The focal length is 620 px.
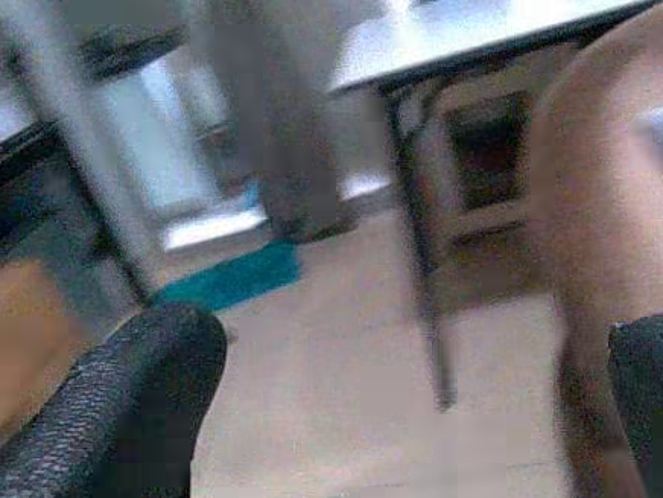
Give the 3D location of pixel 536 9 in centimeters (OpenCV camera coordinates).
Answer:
(33.5, -38.8, 102.4)

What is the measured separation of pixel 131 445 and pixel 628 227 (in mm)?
636

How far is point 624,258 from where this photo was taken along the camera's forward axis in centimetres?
60.0

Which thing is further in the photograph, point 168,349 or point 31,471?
point 168,349

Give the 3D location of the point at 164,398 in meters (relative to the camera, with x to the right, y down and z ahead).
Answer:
(-0.021, 0.019, 0.077)

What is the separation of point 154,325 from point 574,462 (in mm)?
759

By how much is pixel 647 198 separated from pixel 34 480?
0.702 metres

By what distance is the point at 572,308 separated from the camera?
60.5 centimetres

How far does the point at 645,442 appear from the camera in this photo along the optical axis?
84 millimetres

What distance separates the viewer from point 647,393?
0.084 metres

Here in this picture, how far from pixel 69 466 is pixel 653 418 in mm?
73

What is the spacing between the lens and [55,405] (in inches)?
2.72

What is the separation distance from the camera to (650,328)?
8.8cm

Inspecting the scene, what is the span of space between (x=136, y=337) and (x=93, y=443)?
0.060ft

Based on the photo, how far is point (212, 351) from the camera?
93mm

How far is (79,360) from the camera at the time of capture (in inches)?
3.01

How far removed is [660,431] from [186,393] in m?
0.064

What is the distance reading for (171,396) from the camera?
0.079 metres

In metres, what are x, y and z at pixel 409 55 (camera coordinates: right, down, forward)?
(0.126, -0.303, 1.000)
